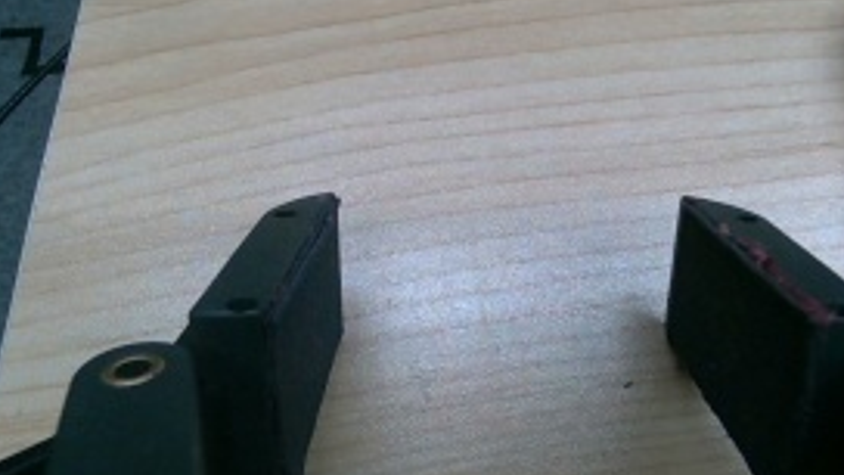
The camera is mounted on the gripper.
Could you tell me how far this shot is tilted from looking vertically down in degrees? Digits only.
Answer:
27
